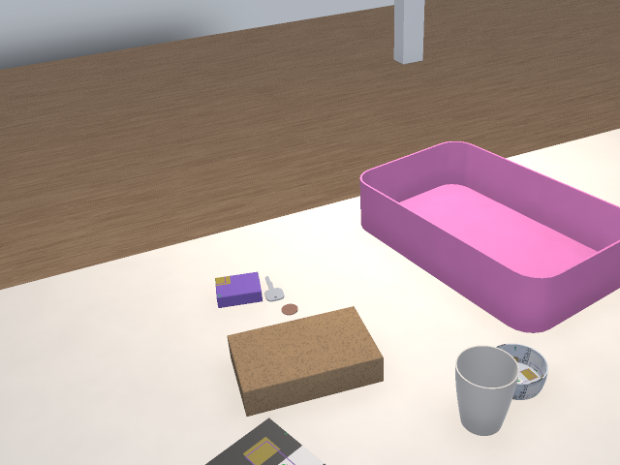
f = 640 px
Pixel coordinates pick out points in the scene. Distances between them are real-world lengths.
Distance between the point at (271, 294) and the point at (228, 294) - 6.2 cm
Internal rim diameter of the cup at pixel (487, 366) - 6.0 cm
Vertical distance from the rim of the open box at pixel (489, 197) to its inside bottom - 8.2 cm
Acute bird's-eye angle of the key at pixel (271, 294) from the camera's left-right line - 74°
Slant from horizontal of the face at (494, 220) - 0°
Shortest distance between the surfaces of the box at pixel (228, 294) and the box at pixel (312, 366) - 9.8 cm
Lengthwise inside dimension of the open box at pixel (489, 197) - 36.4 cm
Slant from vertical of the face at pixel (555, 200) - 0°
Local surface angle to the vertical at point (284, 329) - 90°
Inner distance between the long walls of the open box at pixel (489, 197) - 22.3 cm
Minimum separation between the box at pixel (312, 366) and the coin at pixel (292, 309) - 5.6 cm
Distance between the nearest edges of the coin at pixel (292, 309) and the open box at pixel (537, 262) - 19.3 cm
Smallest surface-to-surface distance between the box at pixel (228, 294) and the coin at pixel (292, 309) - 3.2 cm
